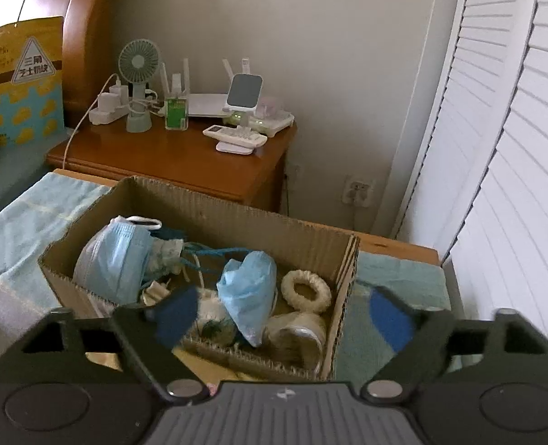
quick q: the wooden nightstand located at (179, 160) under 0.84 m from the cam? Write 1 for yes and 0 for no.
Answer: 1
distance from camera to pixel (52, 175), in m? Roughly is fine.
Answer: 0.44 m
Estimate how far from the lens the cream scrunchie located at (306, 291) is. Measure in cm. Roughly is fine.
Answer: 30 cm
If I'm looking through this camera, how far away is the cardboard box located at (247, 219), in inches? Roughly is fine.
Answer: 12 in
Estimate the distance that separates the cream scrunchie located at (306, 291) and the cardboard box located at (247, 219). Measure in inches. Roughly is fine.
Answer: 3 in
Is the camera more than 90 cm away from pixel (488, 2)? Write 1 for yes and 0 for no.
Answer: 0
